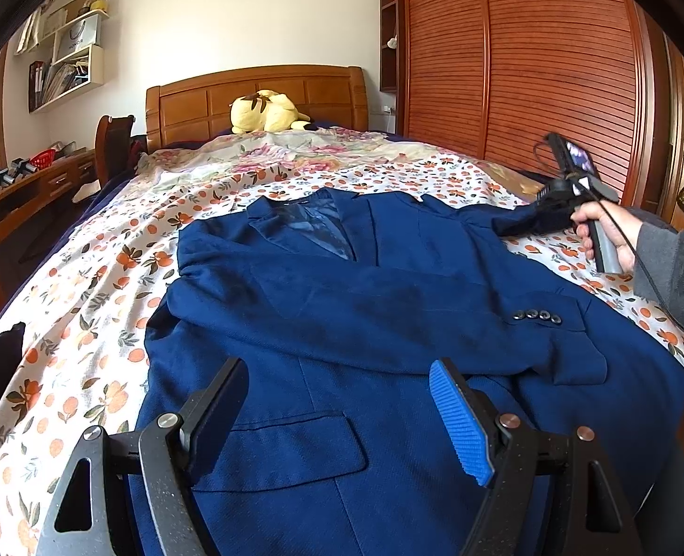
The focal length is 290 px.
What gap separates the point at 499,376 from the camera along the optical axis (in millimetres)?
179

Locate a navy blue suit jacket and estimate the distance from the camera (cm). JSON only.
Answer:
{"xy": [369, 330], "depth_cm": 23.8}

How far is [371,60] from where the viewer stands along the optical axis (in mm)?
1593

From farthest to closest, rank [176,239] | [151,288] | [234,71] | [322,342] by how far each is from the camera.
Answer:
[234,71]
[176,239]
[151,288]
[322,342]

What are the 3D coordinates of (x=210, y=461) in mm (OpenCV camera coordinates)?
(-38, 53, 66)

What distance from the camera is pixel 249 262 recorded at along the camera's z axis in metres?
0.33

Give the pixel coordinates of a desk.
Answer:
(13,194)

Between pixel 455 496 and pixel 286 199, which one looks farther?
pixel 286 199

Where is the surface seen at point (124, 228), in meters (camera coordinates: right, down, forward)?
(-0.446, -0.108, 0.464)

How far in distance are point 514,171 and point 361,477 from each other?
0.88m

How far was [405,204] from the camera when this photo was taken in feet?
1.58

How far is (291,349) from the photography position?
0.21 m

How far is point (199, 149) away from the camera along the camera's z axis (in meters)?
1.23

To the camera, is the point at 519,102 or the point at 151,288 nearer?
the point at 151,288

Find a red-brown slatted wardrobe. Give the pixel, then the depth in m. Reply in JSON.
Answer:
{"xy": [533, 77], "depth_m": 0.647}

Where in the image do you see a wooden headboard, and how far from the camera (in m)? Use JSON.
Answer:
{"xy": [197, 106], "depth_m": 1.343}

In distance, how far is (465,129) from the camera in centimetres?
107.9

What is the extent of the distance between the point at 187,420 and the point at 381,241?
0.36 metres

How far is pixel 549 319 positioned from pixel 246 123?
1.57 meters

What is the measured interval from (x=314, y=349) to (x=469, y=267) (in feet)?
0.68

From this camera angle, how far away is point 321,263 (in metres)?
0.35

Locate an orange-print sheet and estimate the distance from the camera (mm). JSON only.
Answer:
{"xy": [93, 302], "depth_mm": 263}
